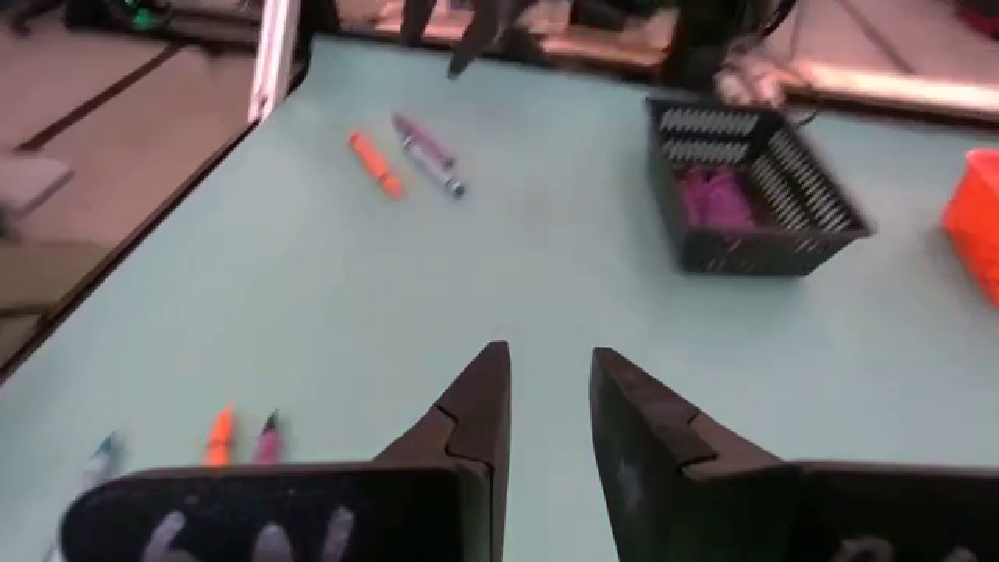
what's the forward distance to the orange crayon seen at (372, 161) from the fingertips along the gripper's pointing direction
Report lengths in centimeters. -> 29.5
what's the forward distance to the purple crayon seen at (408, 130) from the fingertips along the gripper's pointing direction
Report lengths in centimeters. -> 33.9
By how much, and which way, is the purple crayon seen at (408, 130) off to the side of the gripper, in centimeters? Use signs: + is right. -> -9.2
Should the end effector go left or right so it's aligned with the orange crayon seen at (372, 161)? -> left
